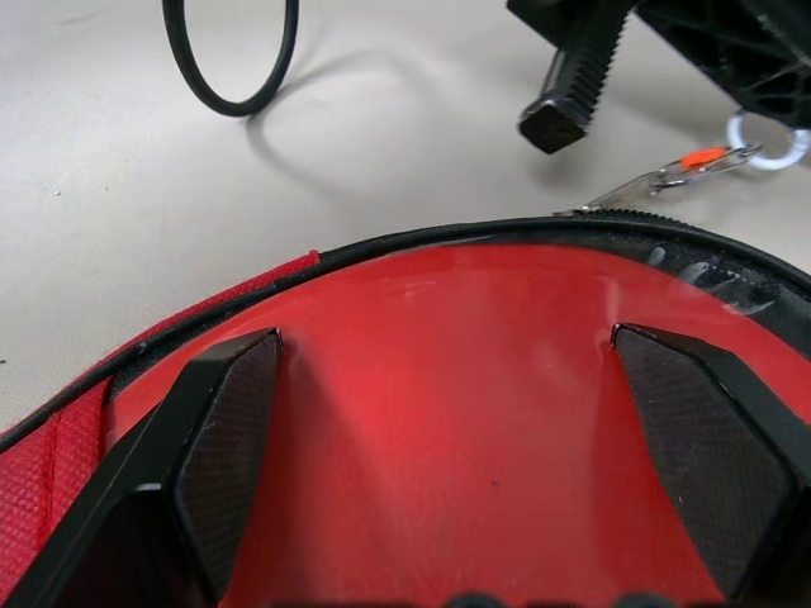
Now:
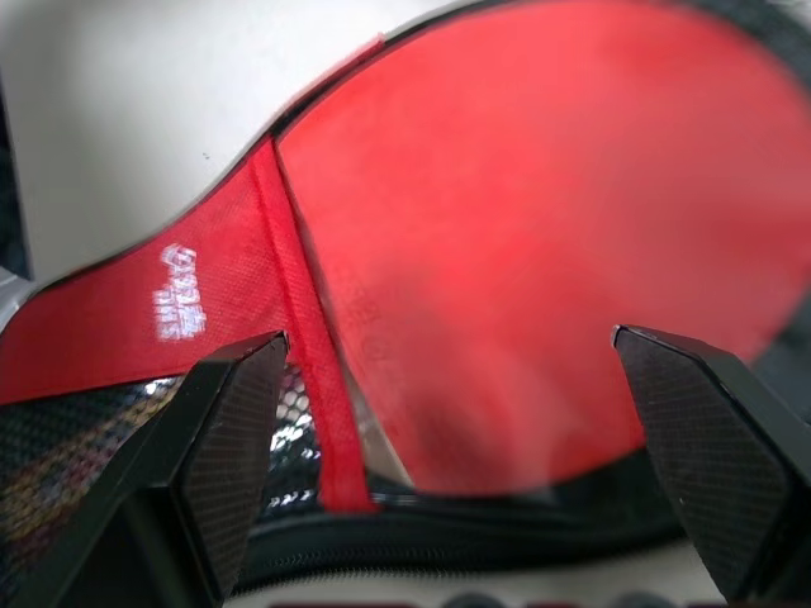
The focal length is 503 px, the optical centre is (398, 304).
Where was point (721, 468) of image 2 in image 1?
on the gripper
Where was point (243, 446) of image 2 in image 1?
on the gripper
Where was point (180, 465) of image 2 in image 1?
on the gripper
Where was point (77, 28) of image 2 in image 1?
out of view
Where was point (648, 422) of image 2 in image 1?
on the gripper
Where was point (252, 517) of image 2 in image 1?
on the gripper
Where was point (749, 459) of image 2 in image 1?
on the gripper
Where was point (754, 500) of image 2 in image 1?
on the gripper
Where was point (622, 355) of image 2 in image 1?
on the gripper
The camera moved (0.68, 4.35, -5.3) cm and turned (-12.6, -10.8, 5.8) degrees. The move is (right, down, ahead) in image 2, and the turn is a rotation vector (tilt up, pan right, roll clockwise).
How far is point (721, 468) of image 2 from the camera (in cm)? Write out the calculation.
Same point in image 1: it moves with the camera, so can't triangulate
Depth ≈ 7.1 cm
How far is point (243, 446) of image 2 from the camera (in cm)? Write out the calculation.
Same point in image 1: it moves with the camera, so can't triangulate
Depth ≈ 7.7 cm
